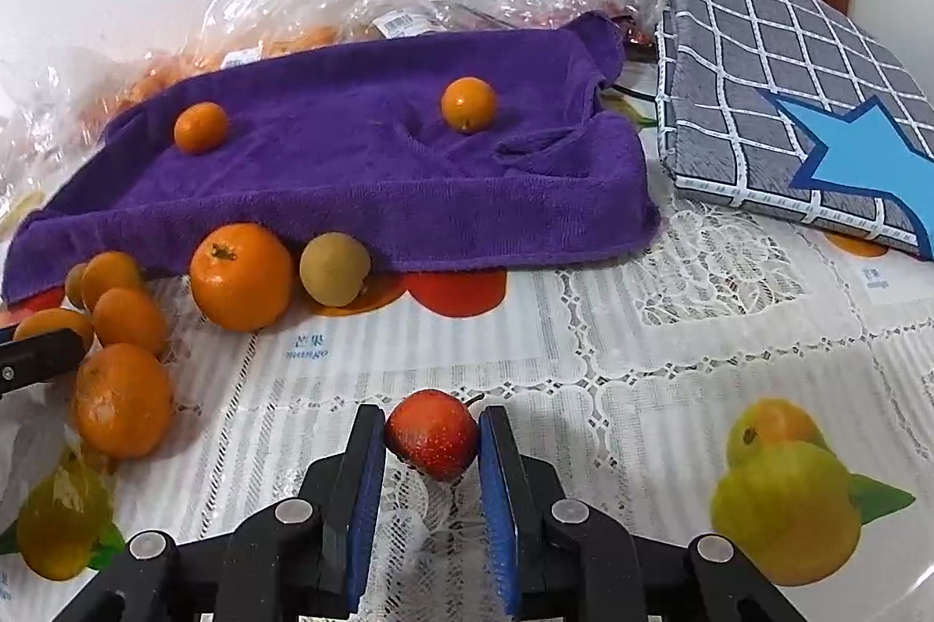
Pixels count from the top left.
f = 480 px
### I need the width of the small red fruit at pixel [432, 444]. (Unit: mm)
21 mm.

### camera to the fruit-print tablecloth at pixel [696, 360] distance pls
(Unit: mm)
145 mm.

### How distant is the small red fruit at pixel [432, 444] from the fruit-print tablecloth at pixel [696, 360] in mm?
99 mm.

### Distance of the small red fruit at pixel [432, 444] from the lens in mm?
104 mm.

